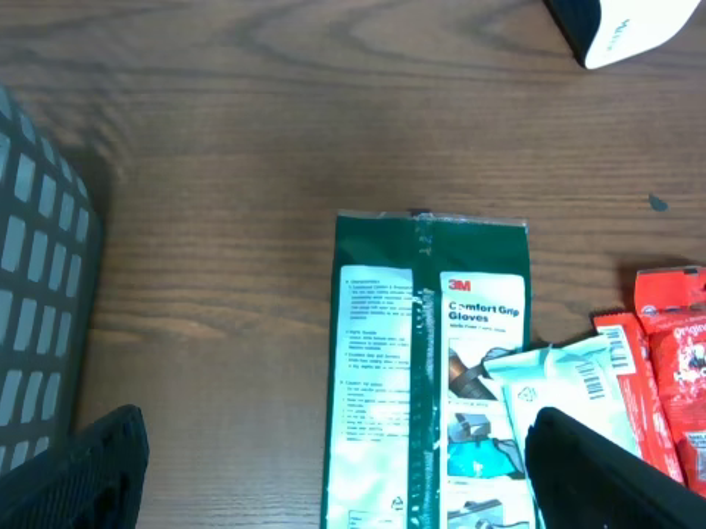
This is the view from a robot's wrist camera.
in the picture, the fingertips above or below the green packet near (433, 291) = below
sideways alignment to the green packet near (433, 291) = right: 0.069 m
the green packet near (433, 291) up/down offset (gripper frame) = down: 0.089 m
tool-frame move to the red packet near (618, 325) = right: 0.192 m, down: 0.105 m, forward: 0.199 m
